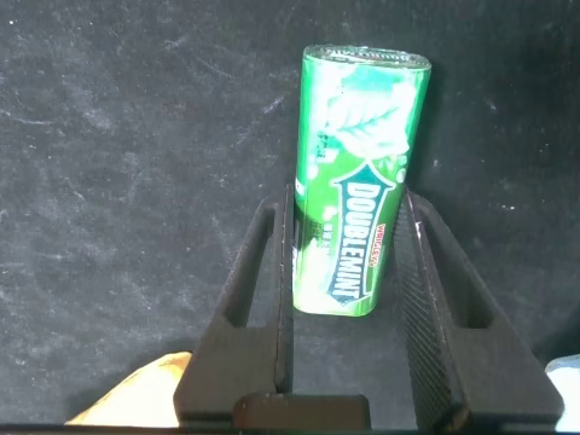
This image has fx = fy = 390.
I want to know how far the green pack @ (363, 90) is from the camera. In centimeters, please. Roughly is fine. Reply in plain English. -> The green pack @ (363, 90) sits 9 centimeters from the camera.
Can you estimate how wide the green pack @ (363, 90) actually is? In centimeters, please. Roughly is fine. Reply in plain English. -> Width-wise, the green pack @ (363, 90) comes in at 3 centimeters.
